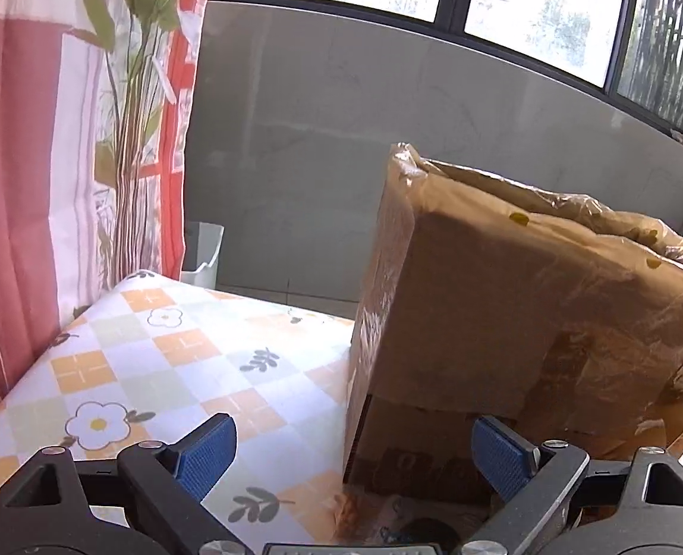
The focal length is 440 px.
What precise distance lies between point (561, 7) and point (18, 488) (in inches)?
76.88

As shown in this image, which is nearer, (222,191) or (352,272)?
(222,191)

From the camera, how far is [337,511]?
28.3 cm

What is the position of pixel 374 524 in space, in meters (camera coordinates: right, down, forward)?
(0.022, 0.169, 0.272)

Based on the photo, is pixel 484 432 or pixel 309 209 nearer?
pixel 484 432

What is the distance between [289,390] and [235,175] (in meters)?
1.17

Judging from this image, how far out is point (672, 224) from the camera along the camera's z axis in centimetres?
162.4

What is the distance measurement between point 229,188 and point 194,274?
64.0 centimetres

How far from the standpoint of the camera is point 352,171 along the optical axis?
4.815 ft

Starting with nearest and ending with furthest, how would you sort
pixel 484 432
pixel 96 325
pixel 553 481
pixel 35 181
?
1. pixel 553 481
2. pixel 484 432
3. pixel 35 181
4. pixel 96 325

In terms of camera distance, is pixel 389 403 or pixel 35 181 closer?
pixel 389 403

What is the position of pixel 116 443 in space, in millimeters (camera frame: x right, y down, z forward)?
(-175, 124, 294)

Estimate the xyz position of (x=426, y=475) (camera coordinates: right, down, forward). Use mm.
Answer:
(61, 140, 291)

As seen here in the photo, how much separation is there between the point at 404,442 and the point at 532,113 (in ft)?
4.84

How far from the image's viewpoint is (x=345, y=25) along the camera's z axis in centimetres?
125.2

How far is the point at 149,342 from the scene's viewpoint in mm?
420

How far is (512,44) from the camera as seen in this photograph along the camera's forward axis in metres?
1.44

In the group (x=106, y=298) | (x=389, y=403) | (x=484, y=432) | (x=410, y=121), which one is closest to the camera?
(x=484, y=432)

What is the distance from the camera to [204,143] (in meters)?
1.38

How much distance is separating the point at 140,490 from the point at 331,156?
143.8 centimetres

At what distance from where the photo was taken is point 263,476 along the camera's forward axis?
0.30m

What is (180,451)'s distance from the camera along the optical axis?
0.10m

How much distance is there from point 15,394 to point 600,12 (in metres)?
2.10
